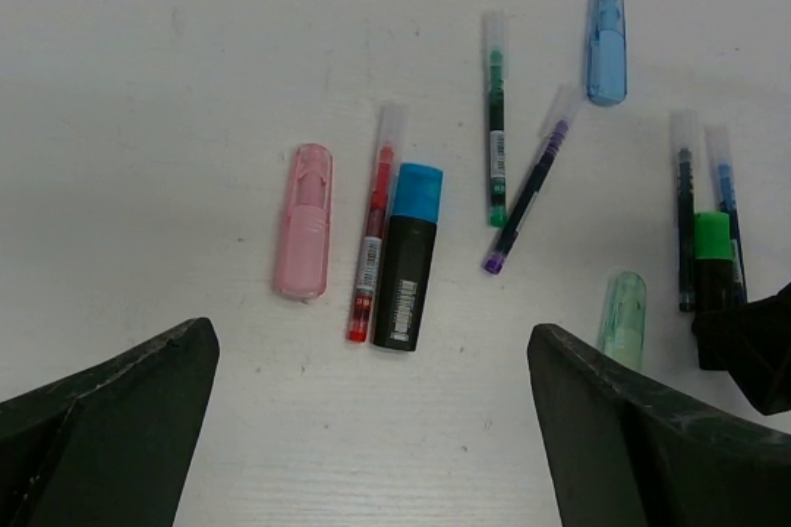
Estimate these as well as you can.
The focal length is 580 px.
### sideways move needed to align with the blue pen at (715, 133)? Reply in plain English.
Relative to the jaws, the side-to-side position of the blue pen at (715, 133) is 23.8 cm to the right.

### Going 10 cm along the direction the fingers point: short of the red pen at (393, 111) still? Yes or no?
yes

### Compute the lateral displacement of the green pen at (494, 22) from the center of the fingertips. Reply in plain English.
The left/right gap between the gripper fingers and the green pen at (494, 22) measures 7.1 cm to the right.

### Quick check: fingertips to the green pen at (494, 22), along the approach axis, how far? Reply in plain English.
Only counting the approach direction, the green pen at (494, 22) is forward of the fingertip plane by 27.9 cm.

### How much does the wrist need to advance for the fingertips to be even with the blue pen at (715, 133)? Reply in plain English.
The blue pen at (715, 133) lies ahead of the gripper tips, along the gripper axis, by 25.7 cm.

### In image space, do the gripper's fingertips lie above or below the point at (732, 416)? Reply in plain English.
The gripper's fingertips appear above the point at (732, 416) in the camera image.

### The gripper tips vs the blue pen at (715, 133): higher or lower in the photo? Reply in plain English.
The gripper tips are lower in the photo.

